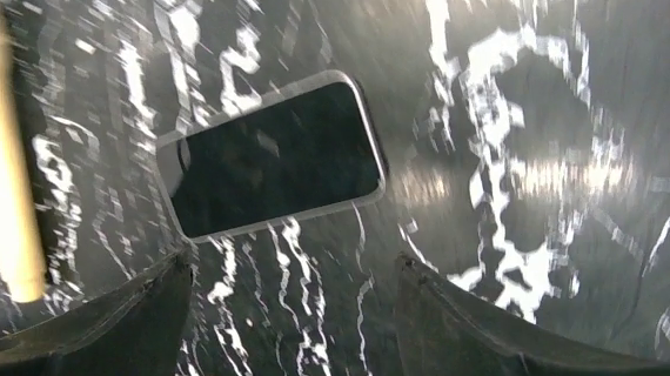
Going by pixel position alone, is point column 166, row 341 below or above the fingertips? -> below
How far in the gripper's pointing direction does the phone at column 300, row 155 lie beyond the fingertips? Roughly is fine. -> 11 centimetres
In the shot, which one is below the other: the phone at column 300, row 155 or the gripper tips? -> the gripper tips
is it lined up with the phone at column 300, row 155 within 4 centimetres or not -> no
